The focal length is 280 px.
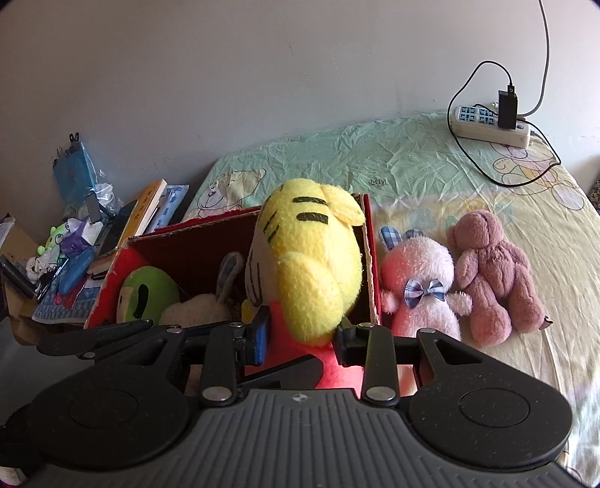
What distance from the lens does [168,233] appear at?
0.289 meters

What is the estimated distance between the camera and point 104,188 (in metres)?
0.719

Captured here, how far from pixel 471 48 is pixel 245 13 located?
19.11 inches

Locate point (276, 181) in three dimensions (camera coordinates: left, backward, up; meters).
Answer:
(0.048, -0.530, 0.120)

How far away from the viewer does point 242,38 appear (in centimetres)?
46.9

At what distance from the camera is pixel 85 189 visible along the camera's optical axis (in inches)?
27.20

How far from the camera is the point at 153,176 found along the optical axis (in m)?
0.763

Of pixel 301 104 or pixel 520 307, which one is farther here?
pixel 301 104

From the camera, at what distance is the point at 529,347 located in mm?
202

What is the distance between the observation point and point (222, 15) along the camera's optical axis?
42.6cm

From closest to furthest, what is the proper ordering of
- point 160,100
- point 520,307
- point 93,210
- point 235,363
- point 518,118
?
point 235,363
point 520,307
point 518,118
point 160,100
point 93,210

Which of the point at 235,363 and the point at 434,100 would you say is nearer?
the point at 235,363

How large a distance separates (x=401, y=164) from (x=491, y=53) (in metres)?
0.379

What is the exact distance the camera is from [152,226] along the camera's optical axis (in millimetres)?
574

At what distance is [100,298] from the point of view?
25.3 centimetres

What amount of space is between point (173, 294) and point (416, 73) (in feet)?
2.007

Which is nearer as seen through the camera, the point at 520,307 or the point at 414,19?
the point at 520,307

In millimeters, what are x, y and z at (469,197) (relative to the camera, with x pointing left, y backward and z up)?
(-249, -358, 69)

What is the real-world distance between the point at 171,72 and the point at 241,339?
2.228ft

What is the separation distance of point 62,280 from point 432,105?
1.056m

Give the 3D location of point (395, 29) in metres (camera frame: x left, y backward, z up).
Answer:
(-0.191, -0.422, 0.435)

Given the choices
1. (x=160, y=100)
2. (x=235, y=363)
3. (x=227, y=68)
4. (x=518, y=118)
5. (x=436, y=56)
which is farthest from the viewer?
(x=160, y=100)

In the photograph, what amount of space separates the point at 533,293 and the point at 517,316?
32mm
